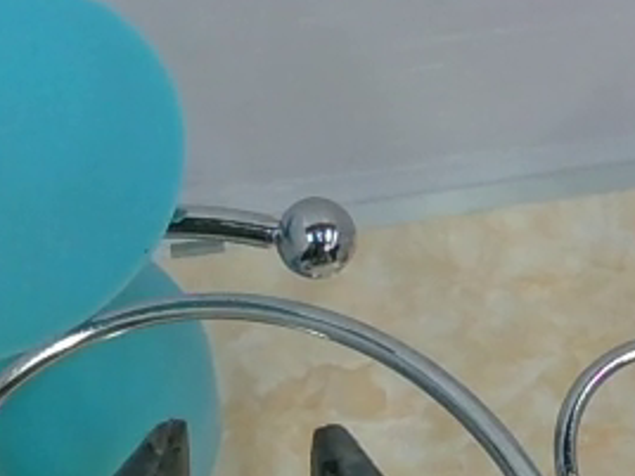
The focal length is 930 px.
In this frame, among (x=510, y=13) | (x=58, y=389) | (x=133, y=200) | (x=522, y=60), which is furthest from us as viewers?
(x=522, y=60)

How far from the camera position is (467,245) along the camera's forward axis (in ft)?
1.494

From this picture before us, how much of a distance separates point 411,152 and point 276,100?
8.6 cm

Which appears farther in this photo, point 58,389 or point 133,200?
point 58,389

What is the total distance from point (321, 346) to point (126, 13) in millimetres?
170

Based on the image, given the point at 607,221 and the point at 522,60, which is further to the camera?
the point at 607,221

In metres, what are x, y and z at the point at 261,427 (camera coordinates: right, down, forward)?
(-0.025, 0.084, 0.402)

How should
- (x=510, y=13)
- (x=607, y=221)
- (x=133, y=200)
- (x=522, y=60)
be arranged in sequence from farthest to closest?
1. (x=607, y=221)
2. (x=522, y=60)
3. (x=510, y=13)
4. (x=133, y=200)

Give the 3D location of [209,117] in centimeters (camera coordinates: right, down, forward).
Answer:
(-4.7, -5.2, 40.7)

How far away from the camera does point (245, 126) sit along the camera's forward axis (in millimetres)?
417

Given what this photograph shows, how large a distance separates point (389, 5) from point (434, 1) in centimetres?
1.8

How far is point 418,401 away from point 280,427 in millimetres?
63

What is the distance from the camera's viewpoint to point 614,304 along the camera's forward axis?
44.8cm

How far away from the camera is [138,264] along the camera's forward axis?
14.5 cm

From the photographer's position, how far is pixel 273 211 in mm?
453

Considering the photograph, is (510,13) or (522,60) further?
(522,60)

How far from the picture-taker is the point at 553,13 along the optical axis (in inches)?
15.78

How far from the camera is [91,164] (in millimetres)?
154

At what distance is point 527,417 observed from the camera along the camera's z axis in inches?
16.39

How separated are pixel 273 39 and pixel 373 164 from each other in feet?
0.362

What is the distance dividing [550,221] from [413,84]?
104 mm

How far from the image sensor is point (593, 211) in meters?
0.471

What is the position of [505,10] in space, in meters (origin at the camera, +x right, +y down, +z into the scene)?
(0.076, -0.091, 0.393)
